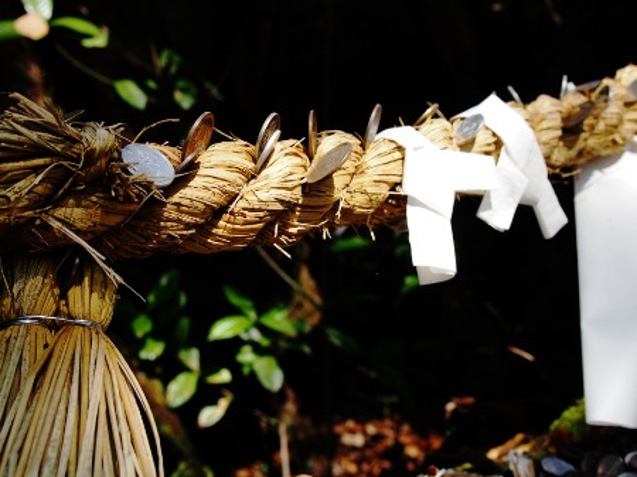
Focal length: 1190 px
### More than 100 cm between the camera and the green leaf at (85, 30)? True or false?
False.

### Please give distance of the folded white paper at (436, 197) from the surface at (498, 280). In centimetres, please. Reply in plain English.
The Euclidean distance from the folded white paper at (436, 197) to the surface at (498, 280) measures 35.4 cm.

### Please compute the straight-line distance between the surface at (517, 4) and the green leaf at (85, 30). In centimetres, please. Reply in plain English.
The vector from the surface at (517, 4) to the green leaf at (85, 30) has a length of 38.4 cm.

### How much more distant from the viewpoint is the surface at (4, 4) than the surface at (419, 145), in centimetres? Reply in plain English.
Depth-wise, the surface at (4, 4) exceeds the surface at (419, 145) by 19.0 cm.

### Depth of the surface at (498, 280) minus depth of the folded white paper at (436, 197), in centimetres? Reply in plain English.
Behind the folded white paper at (436, 197), at a greater camera distance, sits the surface at (498, 280), by 33.9 cm.

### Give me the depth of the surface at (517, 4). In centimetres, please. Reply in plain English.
Looking through the camera, the surface at (517, 4) is about 99.8 cm away.

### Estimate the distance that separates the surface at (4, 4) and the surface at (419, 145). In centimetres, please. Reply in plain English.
Taking depth into account, the surface at (4, 4) and the surface at (419, 145) are 34.7 cm apart.

